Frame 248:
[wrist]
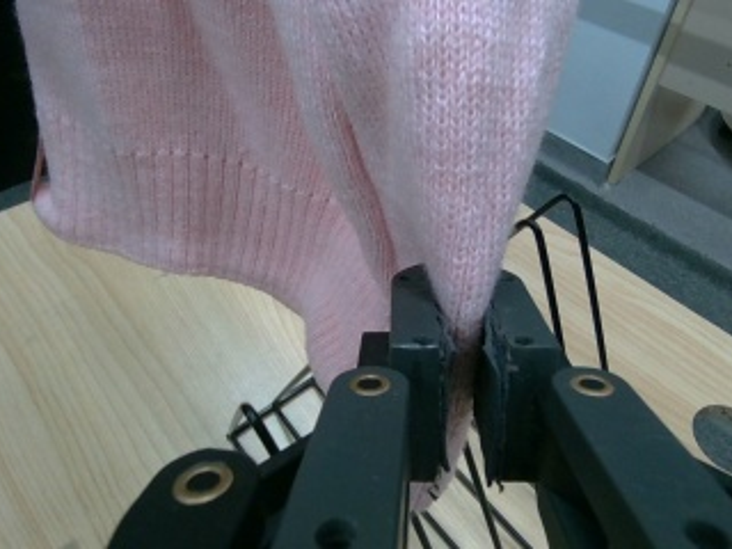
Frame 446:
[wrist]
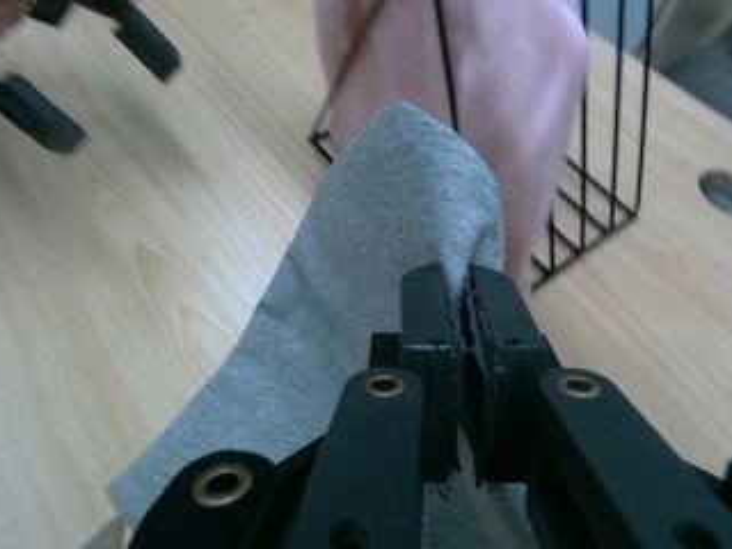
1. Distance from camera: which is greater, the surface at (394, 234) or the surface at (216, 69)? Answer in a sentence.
The surface at (216, 69) is the farther one.
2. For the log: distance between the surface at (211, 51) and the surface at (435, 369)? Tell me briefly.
Roughly 432 millimetres.
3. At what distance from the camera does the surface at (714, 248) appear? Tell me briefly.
Roughly 335 millimetres from the viewpoint.
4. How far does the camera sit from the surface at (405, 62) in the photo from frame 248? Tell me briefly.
About 75 millimetres from the camera.
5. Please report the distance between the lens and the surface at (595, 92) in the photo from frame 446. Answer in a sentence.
It's roughly 428 millimetres from the lens.
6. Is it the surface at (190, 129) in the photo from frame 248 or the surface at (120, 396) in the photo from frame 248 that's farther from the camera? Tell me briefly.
The surface at (120, 396) in the photo from frame 248.
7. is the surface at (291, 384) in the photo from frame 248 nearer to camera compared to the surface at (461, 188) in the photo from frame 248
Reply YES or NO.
NO
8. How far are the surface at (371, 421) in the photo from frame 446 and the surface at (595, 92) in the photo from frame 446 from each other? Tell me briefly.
457 millimetres or so.
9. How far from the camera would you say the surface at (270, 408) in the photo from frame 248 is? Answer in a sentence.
I'd say 337 millimetres.
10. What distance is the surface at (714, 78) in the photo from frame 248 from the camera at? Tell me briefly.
1072 millimetres from the camera.
